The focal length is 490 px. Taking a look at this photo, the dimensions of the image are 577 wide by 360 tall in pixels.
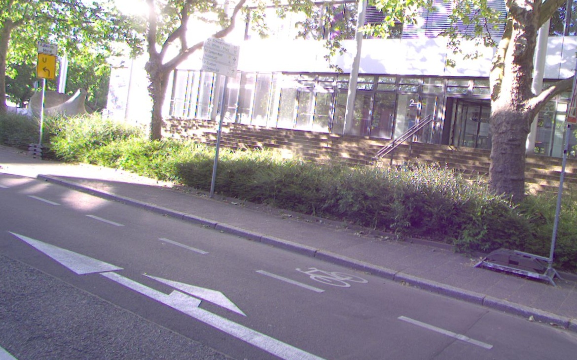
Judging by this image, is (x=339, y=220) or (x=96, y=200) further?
(x=96, y=200)

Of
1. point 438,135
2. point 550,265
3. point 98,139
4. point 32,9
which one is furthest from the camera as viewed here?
point 32,9

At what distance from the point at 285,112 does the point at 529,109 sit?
21.2 m

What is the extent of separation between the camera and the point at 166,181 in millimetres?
13316

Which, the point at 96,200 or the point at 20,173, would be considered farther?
the point at 20,173

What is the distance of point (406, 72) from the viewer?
22666 millimetres

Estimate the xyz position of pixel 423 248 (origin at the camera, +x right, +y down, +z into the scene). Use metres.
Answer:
(2.35, 1.14, 8.23)

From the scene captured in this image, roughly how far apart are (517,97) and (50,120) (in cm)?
1469

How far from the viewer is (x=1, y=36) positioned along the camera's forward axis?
809 inches

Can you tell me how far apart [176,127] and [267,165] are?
14.1 m

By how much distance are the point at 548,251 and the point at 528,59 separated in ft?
10.6

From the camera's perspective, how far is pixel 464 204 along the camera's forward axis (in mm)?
8098

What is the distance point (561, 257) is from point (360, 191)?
12.6 ft

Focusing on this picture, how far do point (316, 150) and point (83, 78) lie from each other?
47.1 m

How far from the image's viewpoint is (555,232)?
7334mm

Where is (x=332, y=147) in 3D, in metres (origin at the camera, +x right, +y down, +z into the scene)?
(1.76, -1.21, 19.10)

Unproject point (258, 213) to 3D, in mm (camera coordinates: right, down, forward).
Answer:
(-585, 669, 10332)

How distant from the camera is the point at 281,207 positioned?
10.8 m

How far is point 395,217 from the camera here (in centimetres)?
884

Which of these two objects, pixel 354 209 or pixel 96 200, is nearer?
pixel 354 209

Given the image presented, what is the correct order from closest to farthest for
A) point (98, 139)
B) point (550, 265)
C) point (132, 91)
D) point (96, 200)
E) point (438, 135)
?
point (550, 265) < point (96, 200) < point (98, 139) < point (438, 135) < point (132, 91)

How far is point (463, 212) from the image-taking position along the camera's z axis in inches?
320

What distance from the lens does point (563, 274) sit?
695 cm
